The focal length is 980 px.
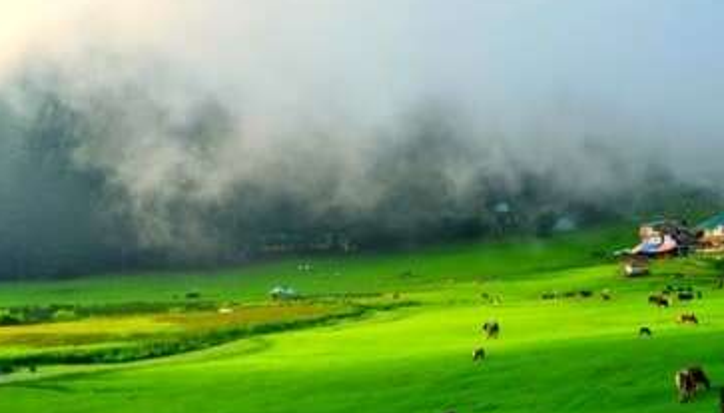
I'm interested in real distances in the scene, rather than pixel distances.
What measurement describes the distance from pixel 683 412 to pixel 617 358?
12.8 metres

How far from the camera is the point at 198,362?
7513 centimetres

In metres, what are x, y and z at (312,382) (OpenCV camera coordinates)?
(-2.65, 9.33, 51.52)

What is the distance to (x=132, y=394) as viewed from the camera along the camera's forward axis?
5748 cm

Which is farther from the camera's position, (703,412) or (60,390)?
(60,390)

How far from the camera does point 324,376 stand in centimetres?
5332

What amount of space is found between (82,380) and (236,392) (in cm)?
1997

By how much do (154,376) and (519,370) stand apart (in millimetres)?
28207

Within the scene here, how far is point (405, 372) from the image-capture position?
5141 cm

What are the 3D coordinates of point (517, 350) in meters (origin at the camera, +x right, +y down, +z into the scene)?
(8.91, 8.26, 56.06)

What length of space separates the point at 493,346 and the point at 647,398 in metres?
23.7

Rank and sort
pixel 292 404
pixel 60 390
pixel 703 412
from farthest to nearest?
pixel 60 390, pixel 292 404, pixel 703 412

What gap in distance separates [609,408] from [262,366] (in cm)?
3189

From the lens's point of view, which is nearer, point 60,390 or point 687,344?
point 687,344

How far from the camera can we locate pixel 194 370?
66813 millimetres

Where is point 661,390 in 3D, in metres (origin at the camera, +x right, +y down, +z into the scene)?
(11.63, 7.16, 38.05)

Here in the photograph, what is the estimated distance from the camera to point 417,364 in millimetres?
54151

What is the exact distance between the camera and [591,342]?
5527cm

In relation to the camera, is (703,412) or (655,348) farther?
(655,348)

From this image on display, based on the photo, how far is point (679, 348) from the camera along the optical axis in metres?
47.9

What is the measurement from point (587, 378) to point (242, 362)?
1291 inches

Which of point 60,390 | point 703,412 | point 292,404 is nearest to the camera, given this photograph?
point 703,412

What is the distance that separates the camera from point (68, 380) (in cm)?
6782
